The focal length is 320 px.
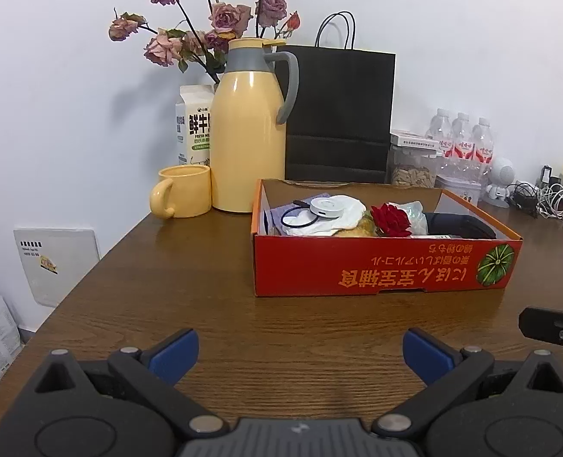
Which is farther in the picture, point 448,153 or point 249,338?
point 448,153

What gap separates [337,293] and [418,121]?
60.3cm

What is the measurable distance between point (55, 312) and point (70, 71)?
78.8 centimetres

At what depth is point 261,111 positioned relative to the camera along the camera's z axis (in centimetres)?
51.0

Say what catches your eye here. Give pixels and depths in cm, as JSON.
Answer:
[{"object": "brown table", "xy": [200, 291], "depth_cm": 33.8}, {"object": "white cloth", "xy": [341, 221], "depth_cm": 36.1}, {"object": "red box", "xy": [383, 272], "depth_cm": 31.9}, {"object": "dark pouch", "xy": [460, 225], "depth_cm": 35.6}, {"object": "black bag", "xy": [340, 115], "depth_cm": 64.0}]

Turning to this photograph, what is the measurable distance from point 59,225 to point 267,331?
956 mm

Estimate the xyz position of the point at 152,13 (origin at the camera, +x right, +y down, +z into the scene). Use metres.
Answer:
(-0.345, -0.566, 0.654)

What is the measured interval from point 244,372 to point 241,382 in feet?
0.04

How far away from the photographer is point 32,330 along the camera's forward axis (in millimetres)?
1082

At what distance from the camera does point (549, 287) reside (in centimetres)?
34.0

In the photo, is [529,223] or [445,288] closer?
[445,288]

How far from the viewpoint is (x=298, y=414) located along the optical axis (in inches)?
7.63

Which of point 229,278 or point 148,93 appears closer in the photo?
point 229,278

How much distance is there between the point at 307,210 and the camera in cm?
39.4

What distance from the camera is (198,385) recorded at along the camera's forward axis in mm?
217

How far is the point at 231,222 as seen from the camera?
527 mm

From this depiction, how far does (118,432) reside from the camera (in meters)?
0.05

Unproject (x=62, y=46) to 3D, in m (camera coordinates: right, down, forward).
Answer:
(-0.658, -0.553, 0.674)
